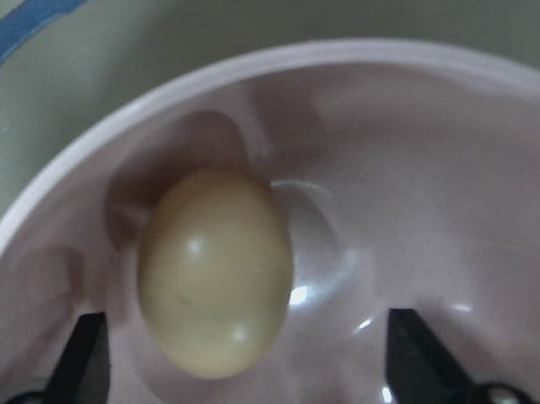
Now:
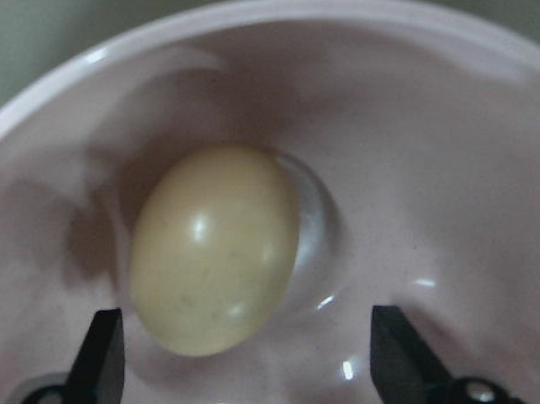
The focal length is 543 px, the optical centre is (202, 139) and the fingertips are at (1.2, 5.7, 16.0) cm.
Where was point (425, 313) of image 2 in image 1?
[457, 328]
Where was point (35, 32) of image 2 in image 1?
[83, 68]
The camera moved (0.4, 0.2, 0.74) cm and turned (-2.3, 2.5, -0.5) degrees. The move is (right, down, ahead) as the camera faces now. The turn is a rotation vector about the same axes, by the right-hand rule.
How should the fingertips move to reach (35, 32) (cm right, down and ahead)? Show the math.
Match in image 1: (83, 68)
Lens distortion: small
Corrected for the turn = (83, 68) rotated by (2.3, -2.5, 0.5) degrees = (58, 44)
Shift in x = 58 - 35 = 23 px
Pixels from centre = 58 - 202 = -144 px
Depth = (focal length * move right - pixels from centre * move ahead) / shift = (543 * 0.4 - (-144) * 0.74) / 23 = (217.2 - (-106.56)) / 23 = 323.76 / 23 = 14.1 cm
Right of the camera = (x - centre x) * depth / focal length = (35 - 202) * 14.1 / 543 = -4.3 cm
Down from the camera = (y - centre y) * depth / focal length = (32 - 139) * 14.1 / 543 = -2.8 cm
Offset = (right, down, depth) - fingertips = (-4.3, -2.8, 14.1) - (1.2, 5.7, 16.0) = (-5.5, -8.5, -1.9) cm
Between the fingers? no
